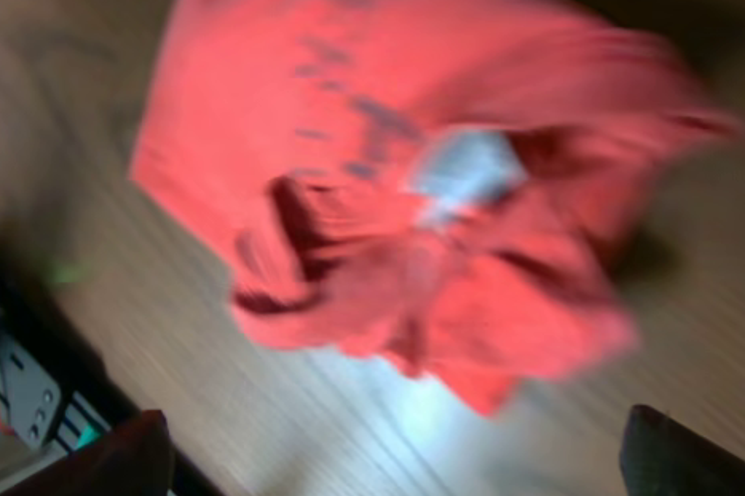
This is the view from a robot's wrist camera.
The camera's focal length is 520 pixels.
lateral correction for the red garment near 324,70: left
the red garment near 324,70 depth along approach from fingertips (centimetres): 12.9
